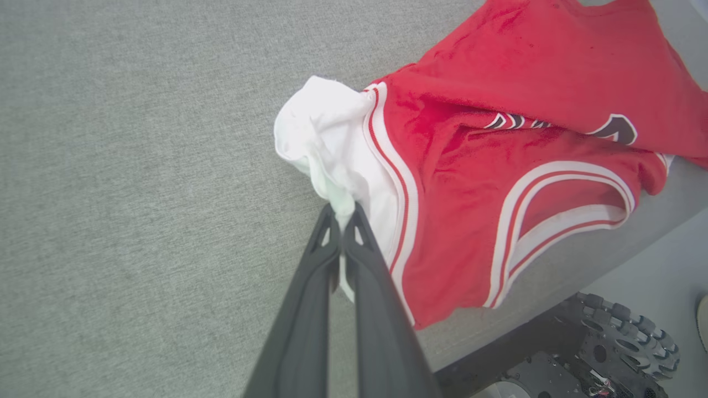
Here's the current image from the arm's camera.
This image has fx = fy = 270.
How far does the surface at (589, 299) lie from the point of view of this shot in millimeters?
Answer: 456 millimeters
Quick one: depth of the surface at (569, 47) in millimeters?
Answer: 252 millimeters
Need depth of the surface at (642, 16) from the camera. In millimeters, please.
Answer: 277 millimeters
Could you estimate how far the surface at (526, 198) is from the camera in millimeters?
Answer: 198 millimeters
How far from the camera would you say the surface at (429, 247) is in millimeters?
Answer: 176 millimeters
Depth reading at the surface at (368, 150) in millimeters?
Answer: 173 millimeters
